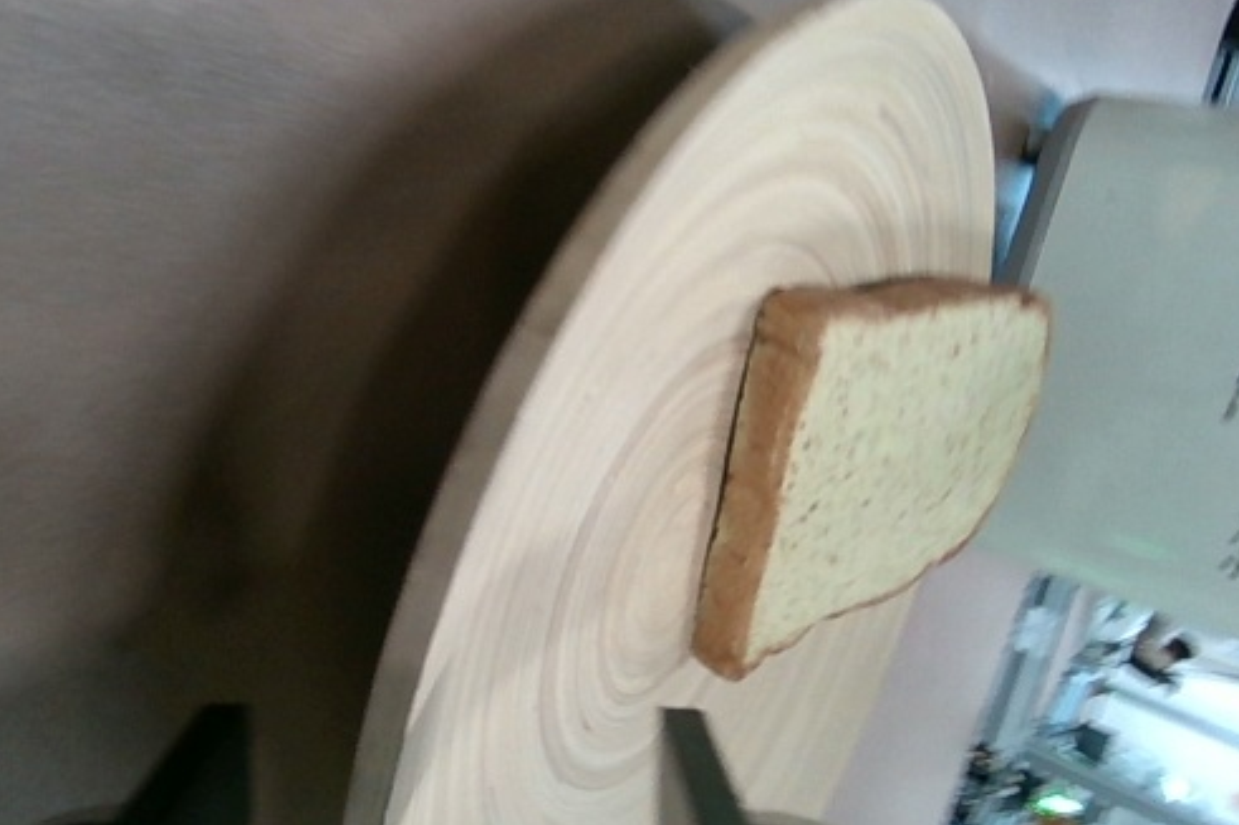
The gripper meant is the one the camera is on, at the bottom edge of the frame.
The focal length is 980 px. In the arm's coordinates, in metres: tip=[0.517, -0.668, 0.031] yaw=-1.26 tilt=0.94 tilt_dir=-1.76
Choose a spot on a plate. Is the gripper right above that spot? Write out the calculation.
Plate: at (531, 813)
Spot straight below the gripper: (310, 692)
Offset right in the picture ≈ 0.042 m
Offset up in the picture ≈ -0.058 m
Picture right, in the arm's axes = (cos(yaw), sin(yaw)) = (cos(-1.26), sin(-1.26)) = (0.306, -0.952)
Picture up, in the arm's axes = (-sin(yaw), cos(yaw)) = (0.952, 0.306)
Move = offset right × picture right + offset up × picture up = 0.042 × (0.306, -0.952) + (-0.058) × (0.952, 0.306) = (-0.042, -0.058) m
Goal = tip + move = (0.517, -0.668) + (-0.042, -0.058) = (0.475, -0.726) m
Distance to move = √((-0.042)² + (-0.058)²) = 0.072 m
Lined up (within 0.02 m)? 0.072 ≥ 0.02, so no
